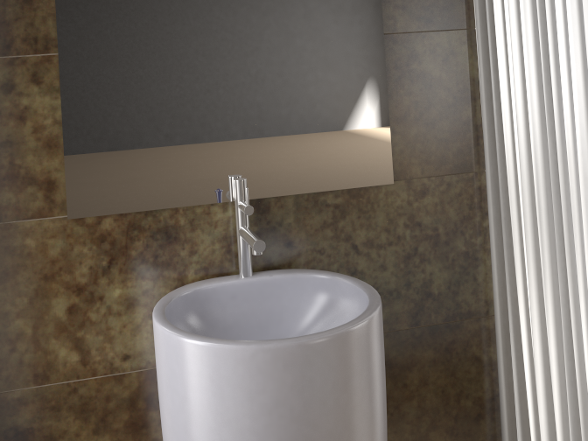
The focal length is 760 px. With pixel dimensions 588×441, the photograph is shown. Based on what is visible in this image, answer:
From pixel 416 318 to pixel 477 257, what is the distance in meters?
0.22

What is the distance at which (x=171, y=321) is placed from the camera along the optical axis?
1.64m

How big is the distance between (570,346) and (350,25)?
0.97m

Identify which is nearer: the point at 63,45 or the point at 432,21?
the point at 63,45

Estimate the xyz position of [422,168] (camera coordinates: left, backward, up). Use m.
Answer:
(-0.31, -1.90, 0.13)

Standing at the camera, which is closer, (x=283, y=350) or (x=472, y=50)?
(x=283, y=350)

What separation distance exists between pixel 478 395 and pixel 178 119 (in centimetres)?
101

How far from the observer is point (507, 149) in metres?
1.93

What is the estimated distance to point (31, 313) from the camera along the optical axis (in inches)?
67.0

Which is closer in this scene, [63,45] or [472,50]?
[63,45]

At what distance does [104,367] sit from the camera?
177cm

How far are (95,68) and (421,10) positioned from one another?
0.80 meters

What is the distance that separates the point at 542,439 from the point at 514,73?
896 millimetres

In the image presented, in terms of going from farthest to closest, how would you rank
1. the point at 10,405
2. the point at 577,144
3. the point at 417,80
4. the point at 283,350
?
the point at 577,144
the point at 417,80
the point at 10,405
the point at 283,350

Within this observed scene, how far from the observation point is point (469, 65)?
6.19ft

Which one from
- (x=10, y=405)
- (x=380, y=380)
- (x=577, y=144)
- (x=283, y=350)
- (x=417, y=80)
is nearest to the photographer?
(x=283, y=350)

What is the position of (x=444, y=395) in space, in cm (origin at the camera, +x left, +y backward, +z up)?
(-36, -203, -41)

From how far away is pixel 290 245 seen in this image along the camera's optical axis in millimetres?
1841

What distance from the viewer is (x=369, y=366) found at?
151cm

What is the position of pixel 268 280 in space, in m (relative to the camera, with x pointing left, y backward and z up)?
(0.06, -1.78, -0.13)

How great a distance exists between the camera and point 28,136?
1.62 m

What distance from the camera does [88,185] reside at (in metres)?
1.67

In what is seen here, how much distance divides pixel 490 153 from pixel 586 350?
0.57 m
